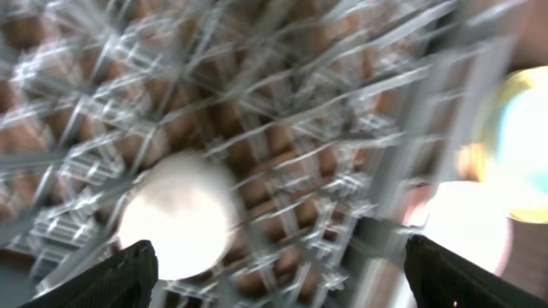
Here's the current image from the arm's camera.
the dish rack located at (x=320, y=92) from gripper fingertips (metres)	0.202
